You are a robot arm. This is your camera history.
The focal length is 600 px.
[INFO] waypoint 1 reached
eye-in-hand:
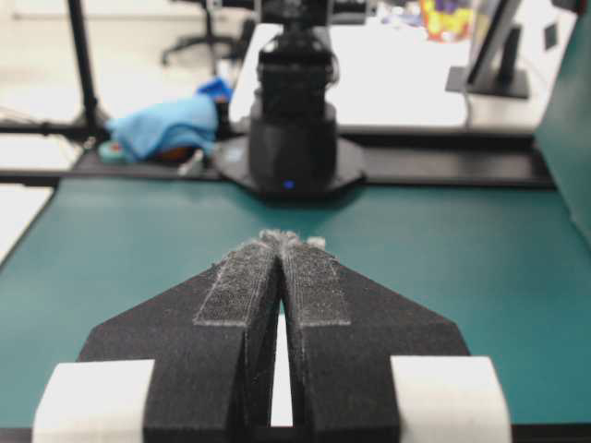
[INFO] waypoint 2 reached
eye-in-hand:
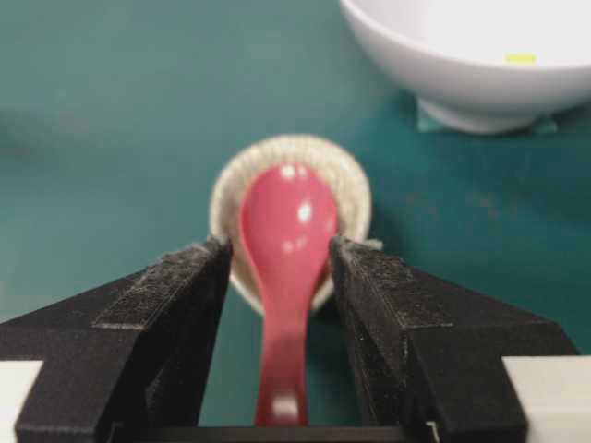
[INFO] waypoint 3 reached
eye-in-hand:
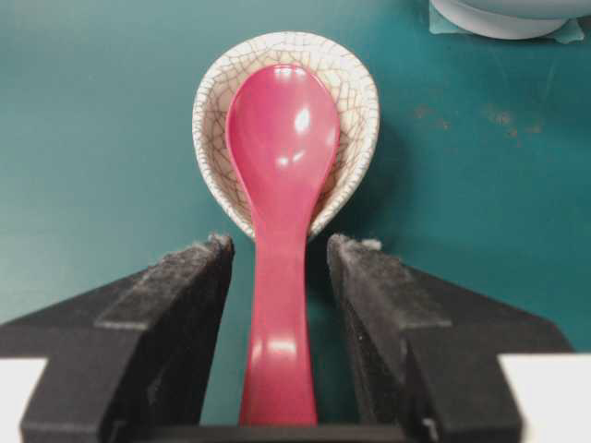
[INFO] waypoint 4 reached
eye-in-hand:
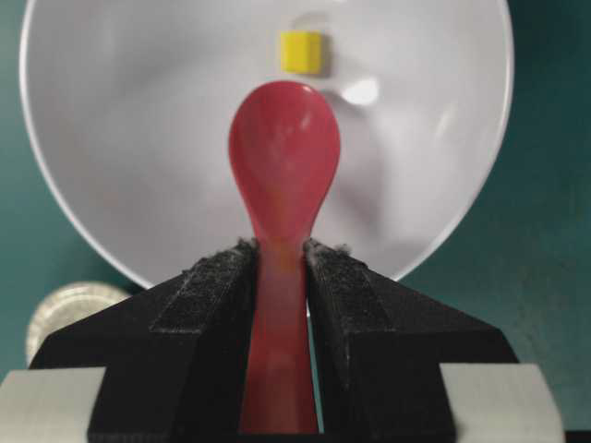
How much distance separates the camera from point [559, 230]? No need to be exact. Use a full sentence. The distance between the camera and point [559, 230] comes out to 25cm.
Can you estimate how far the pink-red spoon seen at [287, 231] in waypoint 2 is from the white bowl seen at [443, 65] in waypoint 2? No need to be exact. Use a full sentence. The pink-red spoon seen at [287, 231] in waypoint 2 lies at a distance from the white bowl seen at [443, 65] in waypoint 2 of about 9cm.
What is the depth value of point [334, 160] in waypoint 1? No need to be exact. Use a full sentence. The estimated depth of point [334, 160] in waypoint 1 from the camera is 81cm.
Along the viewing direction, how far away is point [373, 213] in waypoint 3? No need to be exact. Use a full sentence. From where the picture was taken, point [373, 213] in waypoint 3 is about 21cm away.
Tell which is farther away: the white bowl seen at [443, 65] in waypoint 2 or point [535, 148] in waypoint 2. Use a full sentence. Of the white bowl seen at [443, 65] in waypoint 2 and point [535, 148] in waypoint 2, the more remote from the camera is point [535, 148] in waypoint 2.
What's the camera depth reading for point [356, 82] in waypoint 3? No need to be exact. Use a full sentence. From the lens, point [356, 82] in waypoint 3 is about 21cm away.
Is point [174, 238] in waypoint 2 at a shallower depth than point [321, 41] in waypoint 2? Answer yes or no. yes
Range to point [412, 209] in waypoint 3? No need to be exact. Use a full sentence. Point [412, 209] in waypoint 3 sits 21cm from the camera.
